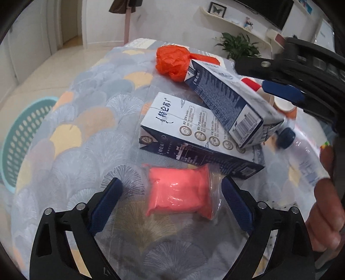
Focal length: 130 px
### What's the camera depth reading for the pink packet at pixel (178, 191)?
Its depth is about 10.1 centimetres.

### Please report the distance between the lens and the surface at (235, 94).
I'd estimate 10.7 centimetres.

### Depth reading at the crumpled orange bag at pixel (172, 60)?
Somewhere near 18.8 centimetres.

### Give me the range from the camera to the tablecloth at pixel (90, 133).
Roughly 13.3 centimetres from the viewpoint.

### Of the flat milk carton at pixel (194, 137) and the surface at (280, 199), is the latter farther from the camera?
yes

